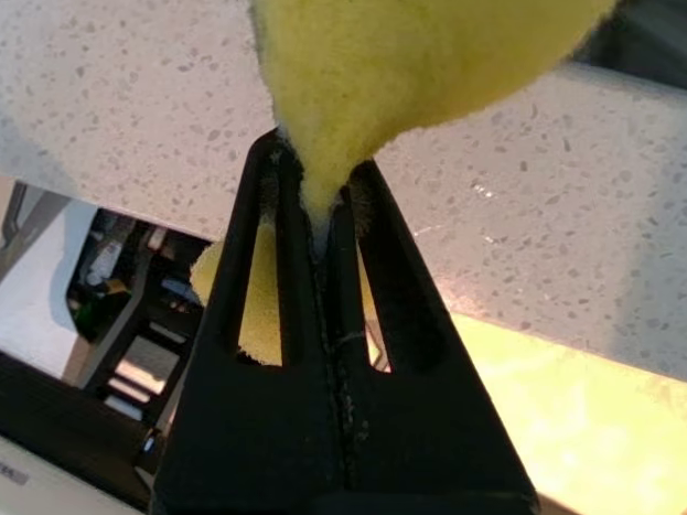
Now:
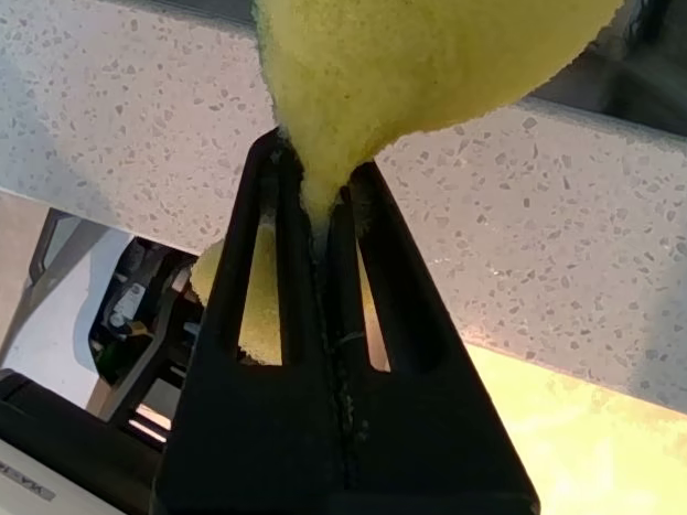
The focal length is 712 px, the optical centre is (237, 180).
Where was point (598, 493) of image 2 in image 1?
[573, 432]
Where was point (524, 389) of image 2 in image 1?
[502, 335]
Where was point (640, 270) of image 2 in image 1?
[643, 236]
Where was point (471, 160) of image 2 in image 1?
[465, 121]
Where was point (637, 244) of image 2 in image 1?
[641, 208]
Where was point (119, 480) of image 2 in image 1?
[98, 453]
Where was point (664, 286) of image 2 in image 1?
[668, 252]
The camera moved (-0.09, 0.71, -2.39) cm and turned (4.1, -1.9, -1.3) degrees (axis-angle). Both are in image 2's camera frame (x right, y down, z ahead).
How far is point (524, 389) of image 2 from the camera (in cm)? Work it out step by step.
In image 1: (502, 335)
Lens distortion: small
Without the rotation = (502, 335) rotated by (-4.1, 1.9, 1.3) degrees = (530, 398)
Disparity in y = 398 - 389 = 9 px, too small to triangulate
Depth ≈ 119.3 cm
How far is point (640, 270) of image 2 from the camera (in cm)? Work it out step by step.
In image 1: (643, 236)
Lens distortion: small
Without the rotation = (643, 236) rotated by (-4.1, 1.9, 1.3) degrees = (677, 299)
Disparity in x = 677 - 640 = 37 px
Pixels from centre = 677 - 237 = 440 px
Depth = (focal length * move right - pixels from centre * move ahead) / disparity = (712 * (-0.09) - 440 * (-2.39)) / 37 = (-64.08 - (-1051.6)) / 37 = 987.52 / 37 = 26.7 cm
